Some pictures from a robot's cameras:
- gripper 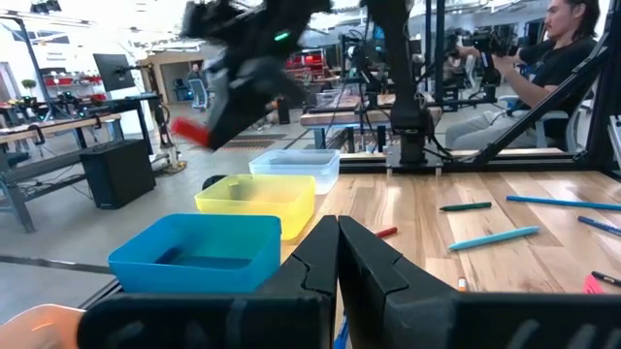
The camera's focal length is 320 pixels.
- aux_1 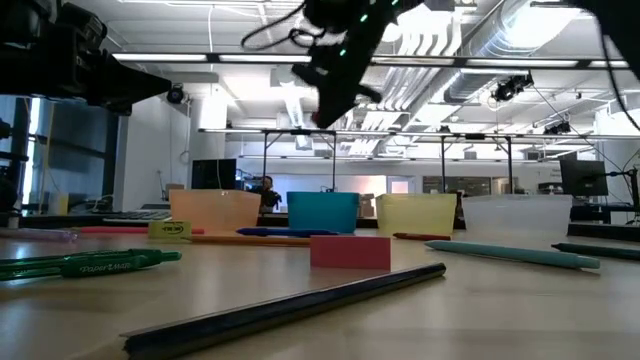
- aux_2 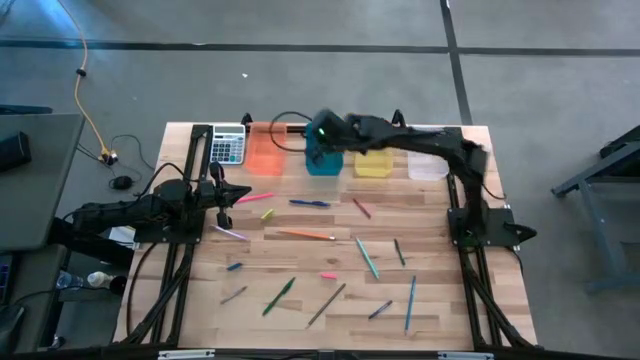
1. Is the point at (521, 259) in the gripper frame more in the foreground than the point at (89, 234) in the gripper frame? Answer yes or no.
yes
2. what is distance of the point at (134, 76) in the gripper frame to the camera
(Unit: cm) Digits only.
397
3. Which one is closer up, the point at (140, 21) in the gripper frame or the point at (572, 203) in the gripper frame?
point at (572, 203) in the gripper frame
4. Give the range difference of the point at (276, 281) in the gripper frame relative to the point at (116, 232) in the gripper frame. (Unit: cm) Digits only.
-249
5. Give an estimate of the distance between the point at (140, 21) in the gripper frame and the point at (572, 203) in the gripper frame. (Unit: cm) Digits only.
519
